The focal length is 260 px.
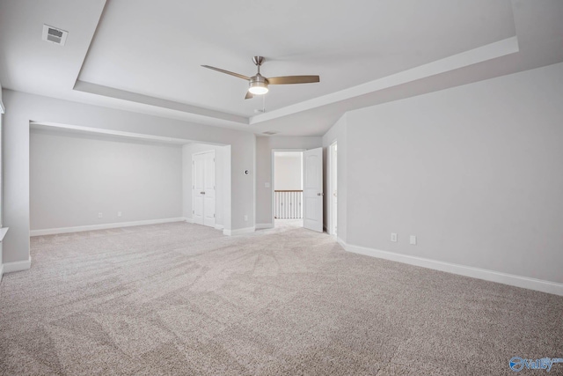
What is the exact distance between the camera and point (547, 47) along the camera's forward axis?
8.41 feet

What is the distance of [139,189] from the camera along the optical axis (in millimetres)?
7828

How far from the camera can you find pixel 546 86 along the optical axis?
9.77 feet

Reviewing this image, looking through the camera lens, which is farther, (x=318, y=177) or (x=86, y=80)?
(x=318, y=177)

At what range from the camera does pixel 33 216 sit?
6.15 m

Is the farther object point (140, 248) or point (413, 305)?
point (140, 248)

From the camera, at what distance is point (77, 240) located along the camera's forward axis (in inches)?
224

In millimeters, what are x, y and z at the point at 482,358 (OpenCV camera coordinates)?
(1414, 1200, 1856)

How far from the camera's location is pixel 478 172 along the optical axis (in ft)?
11.3

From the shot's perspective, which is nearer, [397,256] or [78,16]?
[78,16]

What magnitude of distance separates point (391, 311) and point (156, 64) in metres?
3.81

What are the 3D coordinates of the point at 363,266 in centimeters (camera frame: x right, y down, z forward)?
(122, 117, 393)

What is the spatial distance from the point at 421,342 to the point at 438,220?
2200 millimetres

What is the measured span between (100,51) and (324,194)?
17.6ft

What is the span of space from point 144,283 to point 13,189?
242 centimetres

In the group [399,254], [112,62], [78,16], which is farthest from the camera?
[399,254]

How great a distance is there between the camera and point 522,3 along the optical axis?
1934 millimetres

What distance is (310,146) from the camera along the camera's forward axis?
287 inches

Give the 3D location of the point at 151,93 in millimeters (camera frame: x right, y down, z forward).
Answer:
(-2087, -1514, 4246)

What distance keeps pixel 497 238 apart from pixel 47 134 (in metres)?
9.01

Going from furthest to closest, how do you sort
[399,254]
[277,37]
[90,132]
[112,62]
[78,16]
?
1. [90,132]
2. [399,254]
3. [112,62]
4. [277,37]
5. [78,16]

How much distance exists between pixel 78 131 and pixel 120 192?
183 centimetres

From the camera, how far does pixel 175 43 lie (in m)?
2.77
